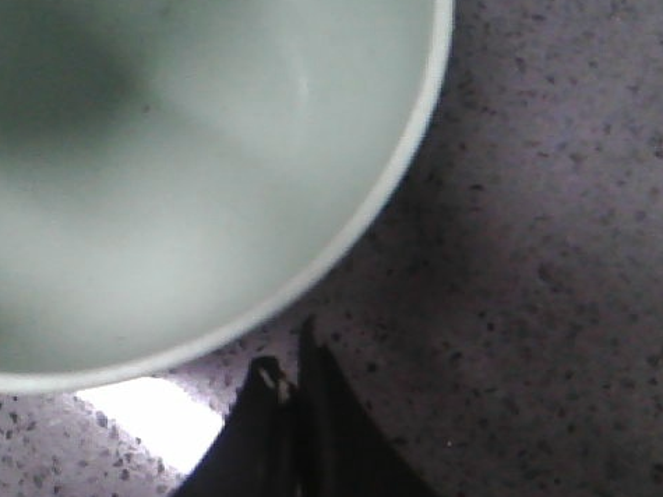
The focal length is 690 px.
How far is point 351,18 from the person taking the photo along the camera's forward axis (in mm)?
147

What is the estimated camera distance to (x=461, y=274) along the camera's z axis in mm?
163

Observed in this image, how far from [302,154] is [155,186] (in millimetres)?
37

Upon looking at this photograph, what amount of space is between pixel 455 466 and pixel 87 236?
0.098 m

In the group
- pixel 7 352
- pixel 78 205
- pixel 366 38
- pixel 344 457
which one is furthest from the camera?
pixel 78 205

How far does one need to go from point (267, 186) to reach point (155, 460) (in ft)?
0.221

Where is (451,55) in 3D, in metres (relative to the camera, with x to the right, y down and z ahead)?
(0.030, -0.049, 0.175)

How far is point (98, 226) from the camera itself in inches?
6.35

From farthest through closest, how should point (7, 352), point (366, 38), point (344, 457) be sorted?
1. point (366, 38)
2. point (7, 352)
3. point (344, 457)

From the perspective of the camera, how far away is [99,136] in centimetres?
16.8

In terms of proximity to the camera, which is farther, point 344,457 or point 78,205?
point 78,205

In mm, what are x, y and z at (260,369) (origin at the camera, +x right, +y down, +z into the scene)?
(-11, 18, 106)

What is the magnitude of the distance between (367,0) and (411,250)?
2.28 inches

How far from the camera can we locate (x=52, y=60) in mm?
168

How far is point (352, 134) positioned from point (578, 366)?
0.072 metres

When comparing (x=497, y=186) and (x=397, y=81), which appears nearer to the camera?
(x=397, y=81)

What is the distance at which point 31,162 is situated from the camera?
0.163m

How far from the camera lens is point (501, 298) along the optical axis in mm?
162

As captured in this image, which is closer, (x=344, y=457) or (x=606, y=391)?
(x=344, y=457)

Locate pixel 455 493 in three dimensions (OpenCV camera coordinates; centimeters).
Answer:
(2.7, 5.3, 15.4)

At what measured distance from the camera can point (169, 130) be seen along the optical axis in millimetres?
171

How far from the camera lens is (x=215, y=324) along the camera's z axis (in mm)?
109

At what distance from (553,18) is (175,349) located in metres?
0.130
